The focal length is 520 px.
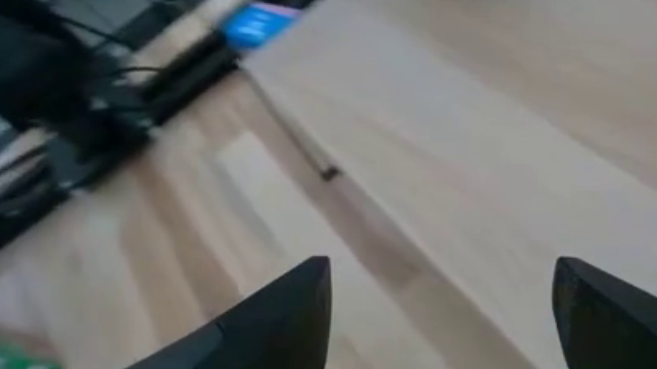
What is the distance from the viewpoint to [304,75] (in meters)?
0.341

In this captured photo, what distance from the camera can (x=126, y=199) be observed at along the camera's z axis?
1.940 ft

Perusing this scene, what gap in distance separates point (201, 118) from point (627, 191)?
19.80 inches

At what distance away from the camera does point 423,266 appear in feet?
1.293

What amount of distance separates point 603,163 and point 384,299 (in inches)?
8.46

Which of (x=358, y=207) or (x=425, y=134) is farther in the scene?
(x=358, y=207)

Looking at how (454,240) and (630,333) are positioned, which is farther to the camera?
(454,240)

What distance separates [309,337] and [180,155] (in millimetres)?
538

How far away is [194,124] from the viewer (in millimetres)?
618

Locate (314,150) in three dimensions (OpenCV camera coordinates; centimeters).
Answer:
(-1.2, -3.3, 51.5)

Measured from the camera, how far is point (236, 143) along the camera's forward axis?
57.0cm

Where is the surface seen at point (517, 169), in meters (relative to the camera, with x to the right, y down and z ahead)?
(0.091, -0.007, 0.236)

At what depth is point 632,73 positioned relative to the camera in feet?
0.783

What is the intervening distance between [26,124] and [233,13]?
0.938 feet

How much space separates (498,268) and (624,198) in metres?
0.062

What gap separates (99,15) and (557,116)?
2.604 m

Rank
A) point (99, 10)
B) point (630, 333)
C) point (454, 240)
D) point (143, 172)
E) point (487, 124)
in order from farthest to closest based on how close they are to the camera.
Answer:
point (99, 10), point (143, 172), point (487, 124), point (454, 240), point (630, 333)

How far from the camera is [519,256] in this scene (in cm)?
21.1

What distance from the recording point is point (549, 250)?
20.7 centimetres

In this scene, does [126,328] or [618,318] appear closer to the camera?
[618,318]

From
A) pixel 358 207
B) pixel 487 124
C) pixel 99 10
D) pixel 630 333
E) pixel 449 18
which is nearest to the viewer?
pixel 630 333

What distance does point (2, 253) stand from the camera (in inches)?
24.80

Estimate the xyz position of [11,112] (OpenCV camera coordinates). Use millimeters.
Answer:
(-296, -68, 527)
